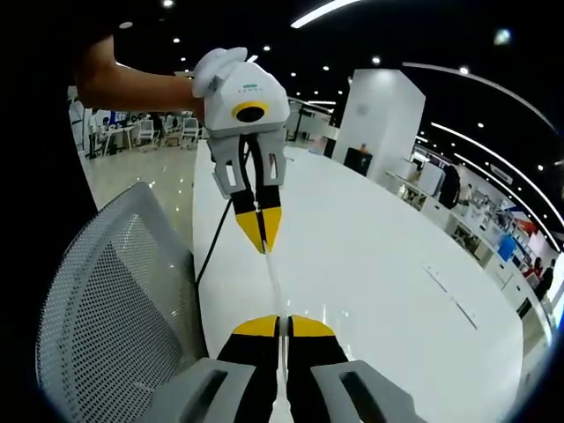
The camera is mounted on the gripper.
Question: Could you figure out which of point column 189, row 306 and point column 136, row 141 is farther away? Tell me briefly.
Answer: It would be point column 136, row 141.

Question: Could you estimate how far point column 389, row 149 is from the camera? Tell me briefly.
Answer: Looks like 2.19 m.

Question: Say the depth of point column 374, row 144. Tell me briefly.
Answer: It's roughly 2.24 m from the lens.

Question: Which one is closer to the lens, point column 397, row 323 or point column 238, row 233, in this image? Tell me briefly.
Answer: That would be point column 397, row 323.

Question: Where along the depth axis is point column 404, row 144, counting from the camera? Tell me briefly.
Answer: 2.20 m or so.

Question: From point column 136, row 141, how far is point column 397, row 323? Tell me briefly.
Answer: Estimated: 5.98 m.

